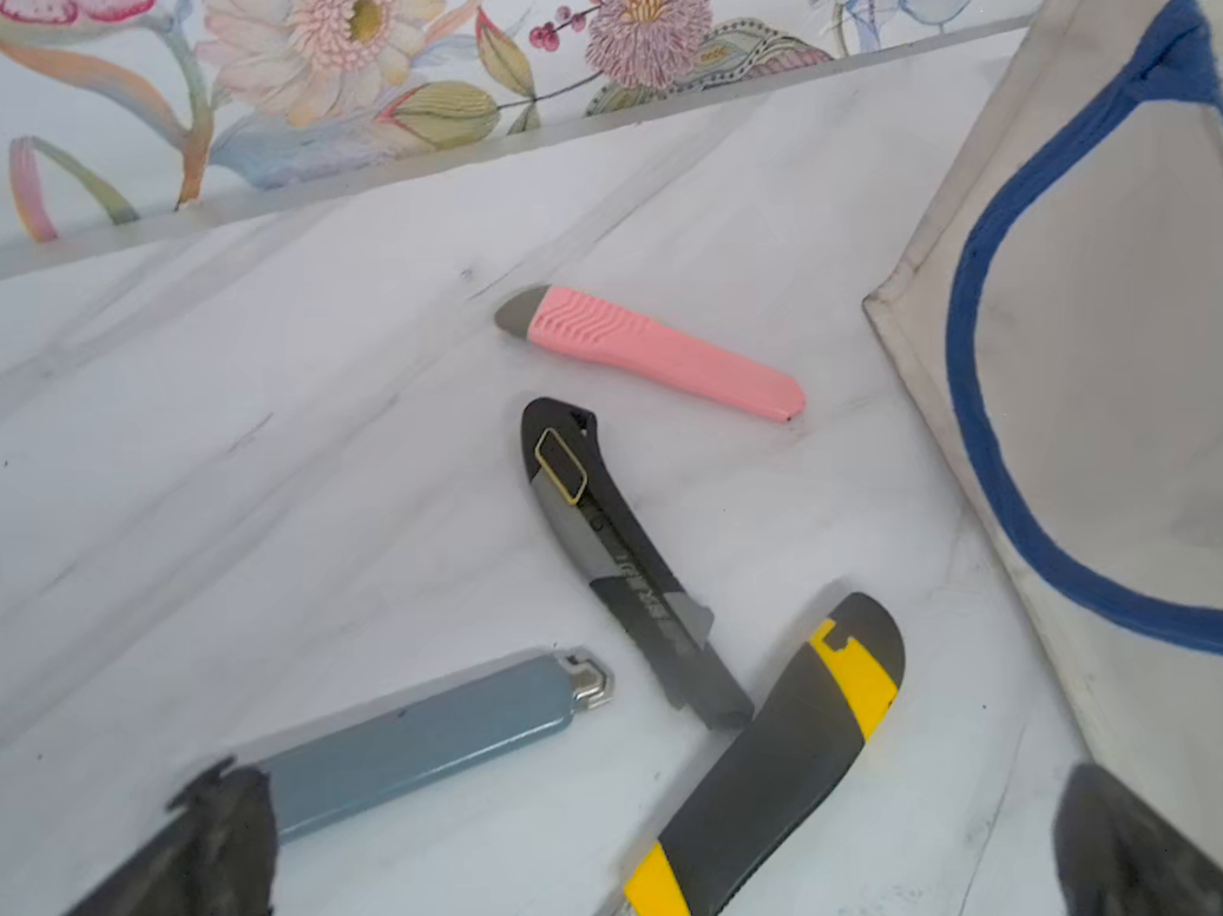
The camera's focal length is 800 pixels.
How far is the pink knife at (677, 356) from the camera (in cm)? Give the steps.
Actual span: about 15.6 cm
Edge pixels: (504, 303), (803, 395)
Apparent span = sqrt((803 - 504)^2 + (395 - 303)^2) = 313 px
Depth = focal length * actual span / apparent span = 800 * 15.6 / 313 = 39.9 cm
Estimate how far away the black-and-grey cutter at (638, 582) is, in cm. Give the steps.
Actual span: about 15.3 cm
Edge pixels: (532, 402), (725, 729)
Apparent span = sqrt((725 - 532)^2 + (729 - 402)^2) = 380 px
Depth = focal length * actual span / apparent span = 800 * 15.3 / 380 = 32.2 cm
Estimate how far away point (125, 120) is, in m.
0.410
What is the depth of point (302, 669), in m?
0.310
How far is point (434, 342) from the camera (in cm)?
39.9
